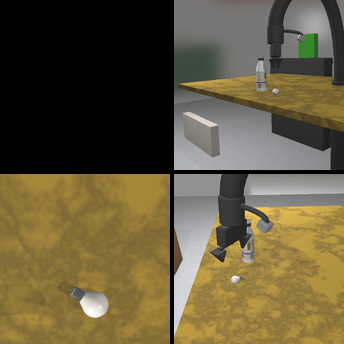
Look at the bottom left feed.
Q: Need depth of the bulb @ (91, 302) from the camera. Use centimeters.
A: The camera is 22.8 centimeters from the bulb @ (91, 302).
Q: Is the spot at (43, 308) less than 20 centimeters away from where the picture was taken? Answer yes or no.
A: no
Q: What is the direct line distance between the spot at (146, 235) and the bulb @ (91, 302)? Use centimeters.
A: ~8.5 centimeters
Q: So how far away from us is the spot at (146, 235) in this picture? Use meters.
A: Roughly 0.233 meters from the viewpoint.
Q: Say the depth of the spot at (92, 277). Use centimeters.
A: Somewhere near 24.7 centimeters.
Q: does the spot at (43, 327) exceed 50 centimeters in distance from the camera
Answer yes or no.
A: no
